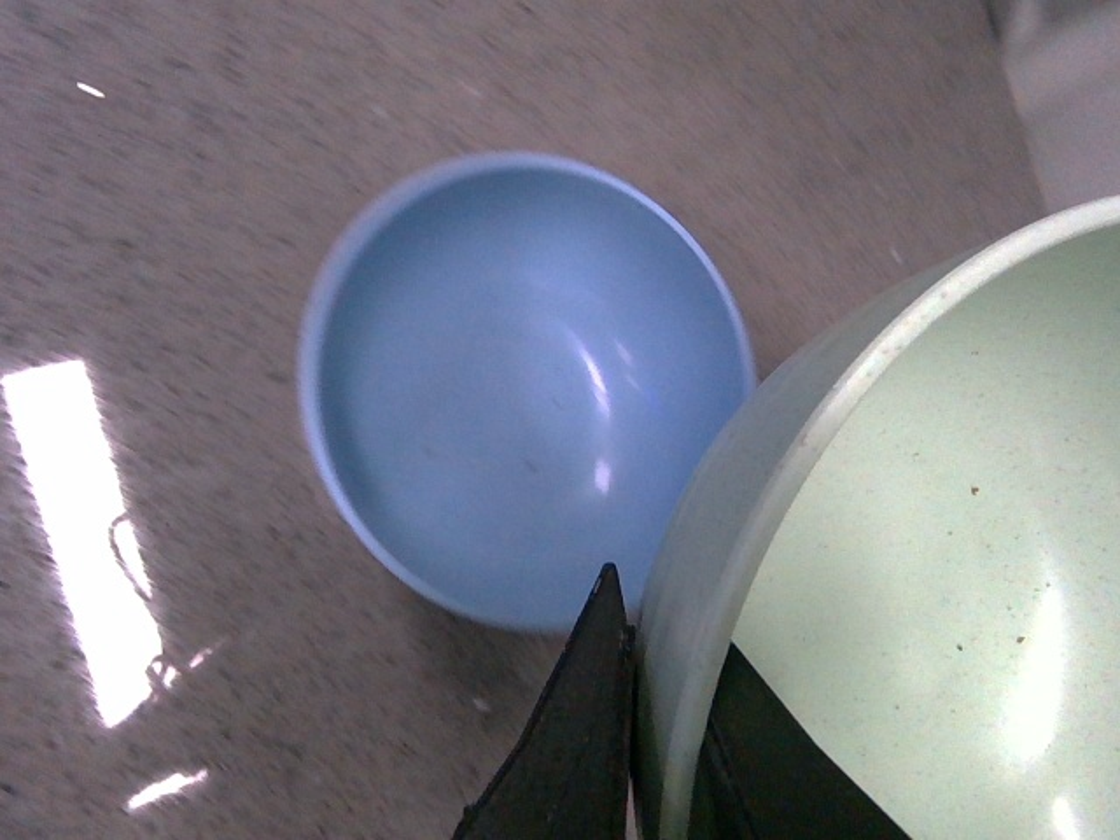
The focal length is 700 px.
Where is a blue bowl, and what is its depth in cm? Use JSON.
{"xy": [527, 366], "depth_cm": 24.6}
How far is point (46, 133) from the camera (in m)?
0.20
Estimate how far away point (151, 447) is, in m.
0.20
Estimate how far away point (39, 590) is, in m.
0.19
